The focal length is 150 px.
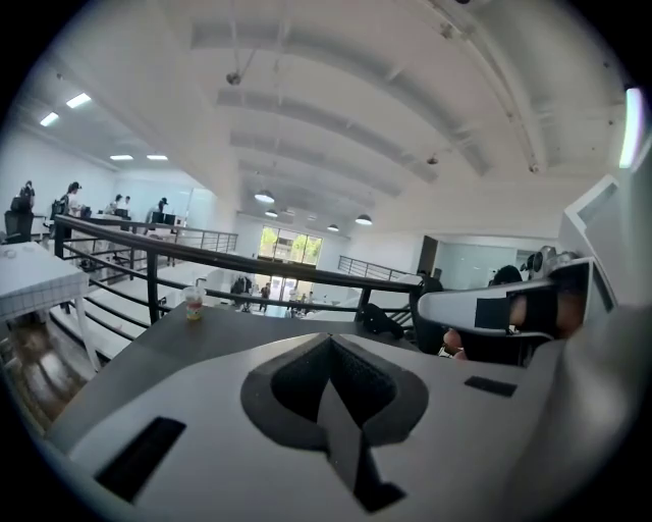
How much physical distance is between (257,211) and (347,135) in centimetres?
532.9

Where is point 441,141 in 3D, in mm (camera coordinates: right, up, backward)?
(2275, 2450, -2250)

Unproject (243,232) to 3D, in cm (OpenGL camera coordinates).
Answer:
(-390.4, 131.8, -649.8)

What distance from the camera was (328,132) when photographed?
2.944m

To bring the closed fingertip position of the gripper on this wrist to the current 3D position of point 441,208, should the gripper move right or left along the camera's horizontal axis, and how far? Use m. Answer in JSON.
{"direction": "right", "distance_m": 3.151}

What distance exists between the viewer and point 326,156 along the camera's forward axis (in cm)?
404.0

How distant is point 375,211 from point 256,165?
491.8cm

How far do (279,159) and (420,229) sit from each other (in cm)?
488.2

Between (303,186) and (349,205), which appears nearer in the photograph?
(303,186)

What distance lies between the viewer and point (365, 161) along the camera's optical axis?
3975 millimetres

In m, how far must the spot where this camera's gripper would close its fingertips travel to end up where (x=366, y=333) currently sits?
0.784

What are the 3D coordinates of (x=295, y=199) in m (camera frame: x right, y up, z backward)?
(-1.478, 2.763, -6.486)

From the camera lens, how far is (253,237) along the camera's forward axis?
6.655 metres

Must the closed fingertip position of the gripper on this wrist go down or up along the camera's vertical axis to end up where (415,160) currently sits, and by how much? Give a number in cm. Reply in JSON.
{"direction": "up", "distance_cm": 265.3}

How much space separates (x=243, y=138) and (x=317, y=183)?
9.503 feet

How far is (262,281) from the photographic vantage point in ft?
24.367

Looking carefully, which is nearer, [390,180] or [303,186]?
[390,180]

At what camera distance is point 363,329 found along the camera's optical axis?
0.838 metres

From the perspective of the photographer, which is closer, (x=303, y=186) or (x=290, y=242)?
(x=303, y=186)

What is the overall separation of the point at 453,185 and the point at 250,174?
268.35 inches

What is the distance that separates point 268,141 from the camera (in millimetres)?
3543

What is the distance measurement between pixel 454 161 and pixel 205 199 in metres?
7.175

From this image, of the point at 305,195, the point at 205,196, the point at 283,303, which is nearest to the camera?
the point at 283,303

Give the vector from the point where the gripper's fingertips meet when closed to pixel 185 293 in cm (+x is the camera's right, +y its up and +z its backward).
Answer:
(-59.9, -7.6, -38.7)

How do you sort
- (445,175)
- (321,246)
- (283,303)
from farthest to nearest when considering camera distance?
(321,246) → (445,175) → (283,303)

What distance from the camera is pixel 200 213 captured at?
4.104 metres

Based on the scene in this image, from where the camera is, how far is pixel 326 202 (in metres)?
6.664
